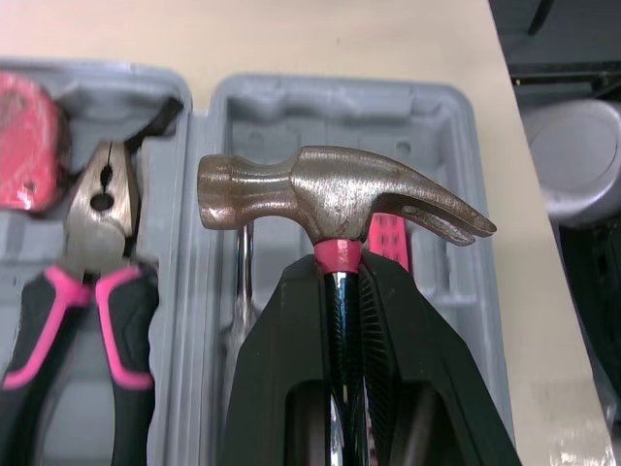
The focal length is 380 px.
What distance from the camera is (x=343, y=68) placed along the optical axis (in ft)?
0.663

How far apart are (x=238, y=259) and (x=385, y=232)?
6.3cm

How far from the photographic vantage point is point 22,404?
13.6 centimetres

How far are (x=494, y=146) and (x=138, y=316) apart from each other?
18.6 cm

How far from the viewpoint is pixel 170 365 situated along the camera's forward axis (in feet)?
0.462

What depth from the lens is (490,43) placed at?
21.2 centimetres

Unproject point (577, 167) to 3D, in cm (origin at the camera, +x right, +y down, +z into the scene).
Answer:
(20.3, -5.2, 28.6)

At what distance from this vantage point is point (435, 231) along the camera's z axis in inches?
3.94

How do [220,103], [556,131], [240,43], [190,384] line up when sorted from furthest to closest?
[556,131] → [240,43] → [220,103] → [190,384]

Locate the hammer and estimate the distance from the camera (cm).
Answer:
(330,194), 9.3 cm

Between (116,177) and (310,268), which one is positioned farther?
(116,177)

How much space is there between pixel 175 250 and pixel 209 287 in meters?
0.021

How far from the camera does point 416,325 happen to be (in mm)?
68

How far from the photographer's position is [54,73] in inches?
6.56

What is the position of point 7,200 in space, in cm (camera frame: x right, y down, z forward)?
(-12.5, -1.4, 15.3)

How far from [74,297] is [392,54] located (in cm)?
19.3

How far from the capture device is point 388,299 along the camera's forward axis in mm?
74

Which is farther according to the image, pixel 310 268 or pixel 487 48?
pixel 487 48
